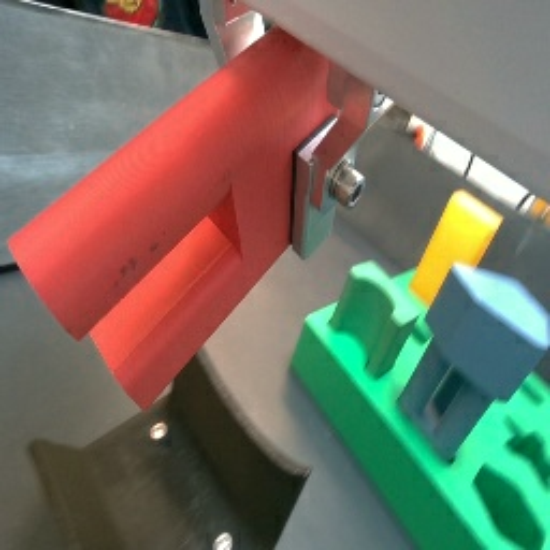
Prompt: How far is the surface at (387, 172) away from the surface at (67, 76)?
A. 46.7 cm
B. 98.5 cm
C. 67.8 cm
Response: A.

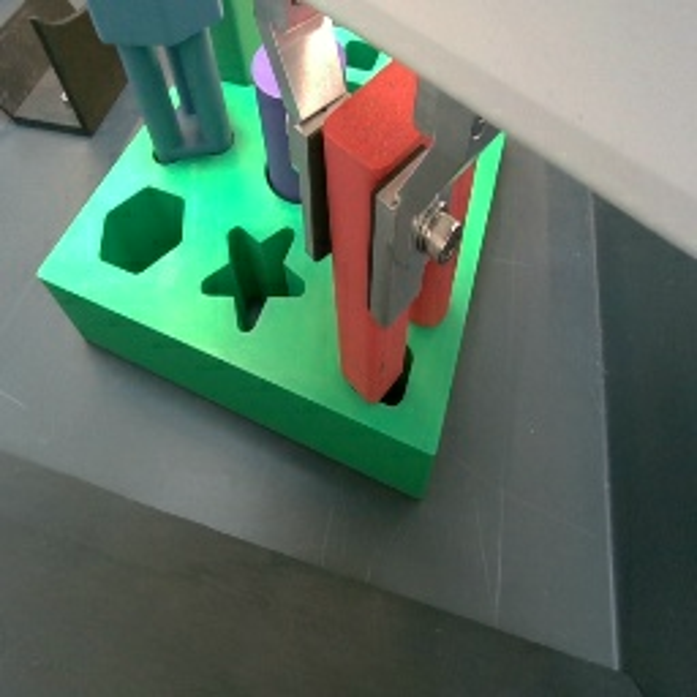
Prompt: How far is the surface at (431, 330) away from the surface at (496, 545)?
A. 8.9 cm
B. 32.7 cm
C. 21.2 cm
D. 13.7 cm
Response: A.

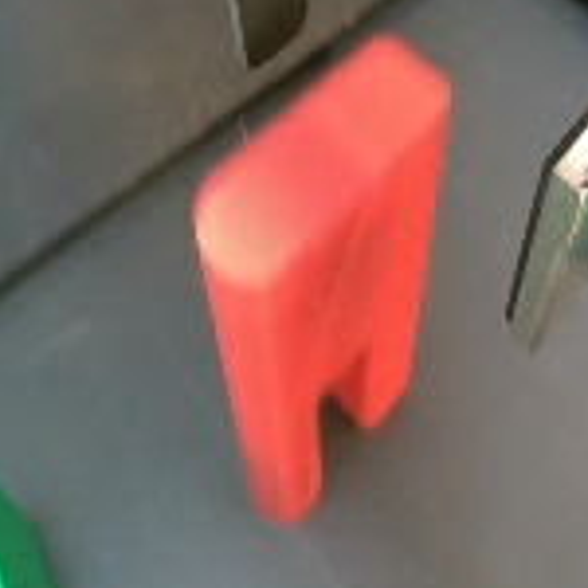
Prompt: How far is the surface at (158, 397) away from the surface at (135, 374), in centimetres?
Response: 1.2 cm

